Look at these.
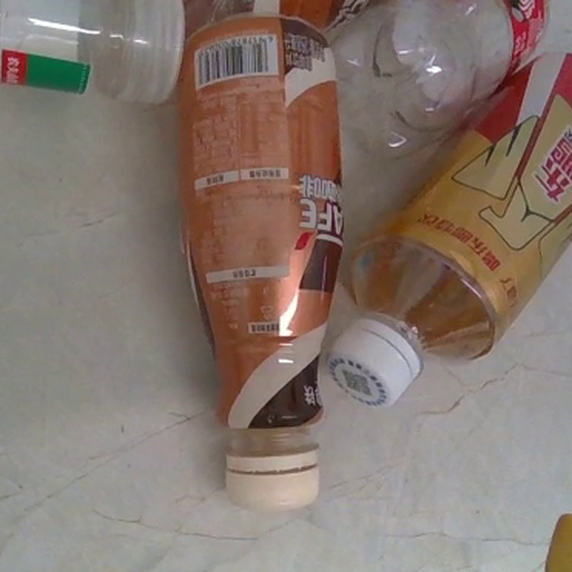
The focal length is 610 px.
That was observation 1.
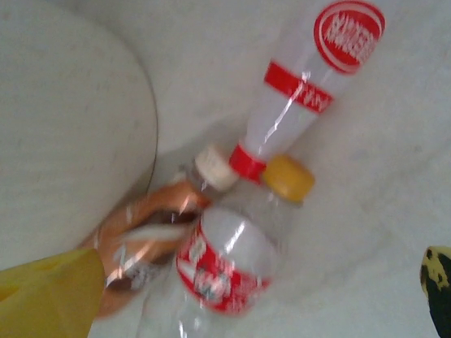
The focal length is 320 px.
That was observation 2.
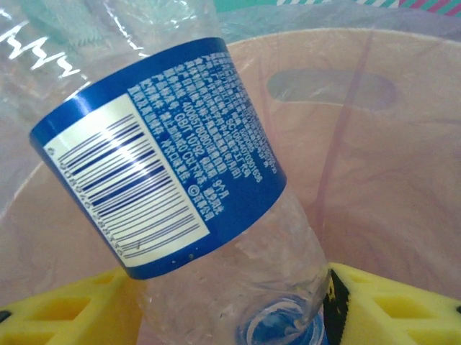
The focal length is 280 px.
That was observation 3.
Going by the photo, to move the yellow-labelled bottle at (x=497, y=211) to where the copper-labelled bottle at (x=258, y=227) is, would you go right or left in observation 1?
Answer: Left
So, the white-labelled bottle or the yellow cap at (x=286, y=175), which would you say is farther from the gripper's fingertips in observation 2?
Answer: The white-labelled bottle
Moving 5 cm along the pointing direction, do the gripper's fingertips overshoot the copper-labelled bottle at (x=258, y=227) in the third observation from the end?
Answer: No
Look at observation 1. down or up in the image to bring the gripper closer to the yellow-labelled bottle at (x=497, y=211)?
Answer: Up
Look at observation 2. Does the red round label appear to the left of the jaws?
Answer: No
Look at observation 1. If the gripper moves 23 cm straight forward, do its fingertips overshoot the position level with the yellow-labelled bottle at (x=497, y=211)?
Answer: Yes
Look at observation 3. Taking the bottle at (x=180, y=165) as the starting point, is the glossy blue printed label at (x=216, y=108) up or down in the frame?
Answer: Up
